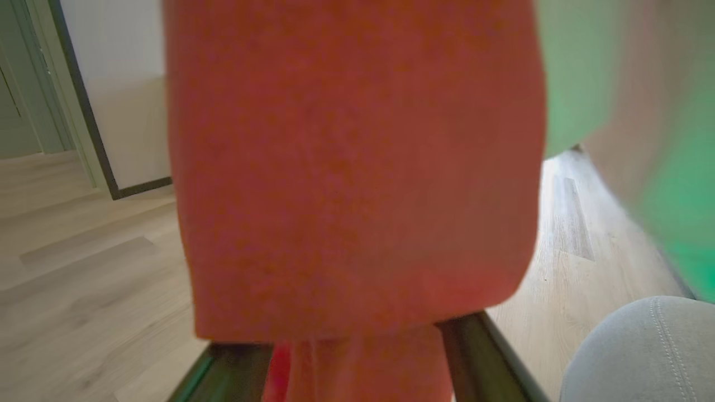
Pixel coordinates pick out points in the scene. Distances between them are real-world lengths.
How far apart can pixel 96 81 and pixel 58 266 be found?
69.6 cm

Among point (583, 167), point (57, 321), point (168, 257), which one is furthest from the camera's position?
point (583, 167)

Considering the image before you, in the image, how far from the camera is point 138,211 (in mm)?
1105

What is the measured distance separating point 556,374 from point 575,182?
1608mm

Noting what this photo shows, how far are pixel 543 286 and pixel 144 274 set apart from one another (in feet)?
4.06

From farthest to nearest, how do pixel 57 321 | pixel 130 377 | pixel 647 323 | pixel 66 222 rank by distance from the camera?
pixel 66 222 → pixel 57 321 → pixel 130 377 → pixel 647 323

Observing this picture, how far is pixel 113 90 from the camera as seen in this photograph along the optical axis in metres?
1.06

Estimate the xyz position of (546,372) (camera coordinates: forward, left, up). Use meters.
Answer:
(0.622, -0.437, -0.394)

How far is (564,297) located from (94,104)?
1809 millimetres

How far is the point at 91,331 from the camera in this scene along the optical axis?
629mm

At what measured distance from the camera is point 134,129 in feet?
3.81

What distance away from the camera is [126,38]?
1.04 metres

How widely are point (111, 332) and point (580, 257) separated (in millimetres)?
1501

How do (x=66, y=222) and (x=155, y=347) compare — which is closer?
(x=155, y=347)

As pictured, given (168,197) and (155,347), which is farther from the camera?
(168,197)

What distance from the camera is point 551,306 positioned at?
0.81 metres

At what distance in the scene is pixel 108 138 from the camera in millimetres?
1100

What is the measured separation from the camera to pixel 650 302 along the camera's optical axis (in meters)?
0.39

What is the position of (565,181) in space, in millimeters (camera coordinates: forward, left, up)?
(1772, -1356, 128)

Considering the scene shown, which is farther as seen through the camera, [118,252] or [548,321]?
[118,252]

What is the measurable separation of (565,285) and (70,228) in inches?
69.30

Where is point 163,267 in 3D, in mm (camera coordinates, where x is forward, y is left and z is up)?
(838, 595, -204)

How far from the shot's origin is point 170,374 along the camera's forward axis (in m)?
0.56
